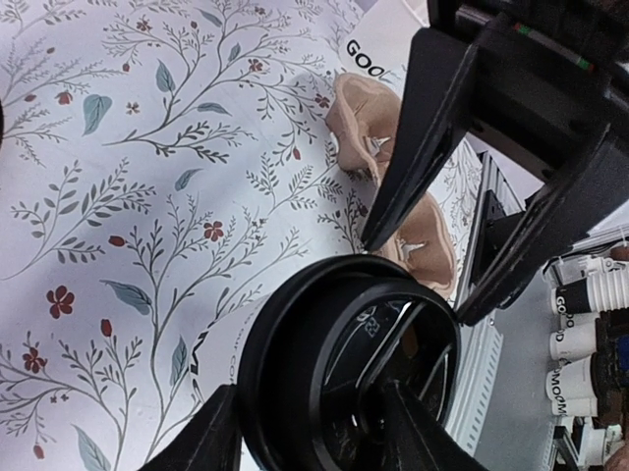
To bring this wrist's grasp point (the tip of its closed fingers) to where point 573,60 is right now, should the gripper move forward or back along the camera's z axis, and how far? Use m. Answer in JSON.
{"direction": "back", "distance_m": 0.020}

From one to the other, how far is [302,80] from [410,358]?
0.912 feet

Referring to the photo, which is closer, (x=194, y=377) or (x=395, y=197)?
(x=395, y=197)

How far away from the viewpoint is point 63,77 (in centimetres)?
16.7

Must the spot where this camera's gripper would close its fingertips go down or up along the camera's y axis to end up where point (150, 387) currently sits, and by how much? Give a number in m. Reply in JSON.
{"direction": "down", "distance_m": 0.035}

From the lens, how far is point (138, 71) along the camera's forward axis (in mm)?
203

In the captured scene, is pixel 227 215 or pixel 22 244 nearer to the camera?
pixel 22 244

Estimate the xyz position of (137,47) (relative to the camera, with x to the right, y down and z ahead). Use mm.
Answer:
(-134, -140, 206)

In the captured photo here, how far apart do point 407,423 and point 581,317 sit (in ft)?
2.48

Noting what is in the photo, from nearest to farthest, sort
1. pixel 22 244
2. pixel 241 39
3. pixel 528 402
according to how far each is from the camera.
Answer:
pixel 22 244
pixel 241 39
pixel 528 402

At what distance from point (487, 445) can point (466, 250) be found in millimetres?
261

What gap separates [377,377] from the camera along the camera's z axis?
9.4 centimetres

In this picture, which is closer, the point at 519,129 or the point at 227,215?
the point at 519,129

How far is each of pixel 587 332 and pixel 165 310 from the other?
71.1 centimetres

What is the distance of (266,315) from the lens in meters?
0.09

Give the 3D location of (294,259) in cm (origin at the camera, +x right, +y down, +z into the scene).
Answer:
(-1.3, 2.1, 24.0)

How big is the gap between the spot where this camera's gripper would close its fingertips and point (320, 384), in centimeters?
1.8

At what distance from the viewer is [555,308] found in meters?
0.60

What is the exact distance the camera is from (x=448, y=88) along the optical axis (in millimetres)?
92

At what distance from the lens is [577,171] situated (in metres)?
0.07

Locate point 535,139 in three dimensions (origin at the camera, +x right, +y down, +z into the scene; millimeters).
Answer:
(93, -38, 115)

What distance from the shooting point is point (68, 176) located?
0.16 metres

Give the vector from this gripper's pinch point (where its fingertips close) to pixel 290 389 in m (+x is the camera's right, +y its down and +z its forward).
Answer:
(-0.006, -0.010, -0.012)

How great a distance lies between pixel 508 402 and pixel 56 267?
0.53 metres

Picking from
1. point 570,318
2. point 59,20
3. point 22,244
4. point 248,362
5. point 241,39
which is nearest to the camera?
point 248,362

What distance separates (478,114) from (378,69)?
0.26 m

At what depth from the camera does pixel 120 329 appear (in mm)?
157
